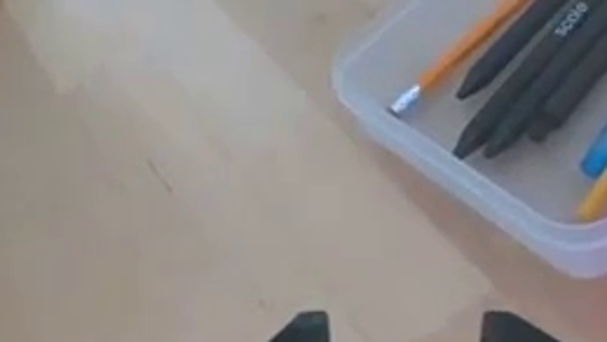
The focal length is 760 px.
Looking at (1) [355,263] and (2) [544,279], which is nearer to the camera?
(2) [544,279]

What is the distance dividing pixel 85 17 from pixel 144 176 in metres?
0.136

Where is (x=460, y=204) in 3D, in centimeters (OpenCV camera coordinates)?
(5.9, 1.3, 28.1)

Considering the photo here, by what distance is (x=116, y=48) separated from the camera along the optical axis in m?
0.411

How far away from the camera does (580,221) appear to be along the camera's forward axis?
0.834 feet

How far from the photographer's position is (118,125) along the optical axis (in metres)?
0.373

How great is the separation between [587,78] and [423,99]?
0.065 metres

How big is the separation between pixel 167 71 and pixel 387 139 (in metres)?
0.148

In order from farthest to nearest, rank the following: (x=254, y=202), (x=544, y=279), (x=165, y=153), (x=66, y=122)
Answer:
(x=66, y=122) > (x=165, y=153) > (x=254, y=202) > (x=544, y=279)

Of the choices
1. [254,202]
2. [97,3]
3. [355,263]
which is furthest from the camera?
[97,3]

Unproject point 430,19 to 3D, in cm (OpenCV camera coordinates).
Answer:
(5.5, -6.4, 32.7)

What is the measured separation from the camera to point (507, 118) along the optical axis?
0.286 meters

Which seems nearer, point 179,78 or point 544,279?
point 544,279

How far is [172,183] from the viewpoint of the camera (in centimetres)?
33.7

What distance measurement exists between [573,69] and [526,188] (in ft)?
0.172

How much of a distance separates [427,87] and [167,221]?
0.402ft

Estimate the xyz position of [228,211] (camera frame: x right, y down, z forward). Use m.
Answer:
(-0.030, 0.017, 0.317)

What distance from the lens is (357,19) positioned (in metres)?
0.359

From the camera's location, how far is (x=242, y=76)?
14.31 inches

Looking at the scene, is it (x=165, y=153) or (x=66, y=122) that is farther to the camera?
(x=66, y=122)

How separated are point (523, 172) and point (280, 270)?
0.324ft

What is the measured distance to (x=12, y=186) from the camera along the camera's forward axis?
1.222ft

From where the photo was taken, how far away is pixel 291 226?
11.87 inches
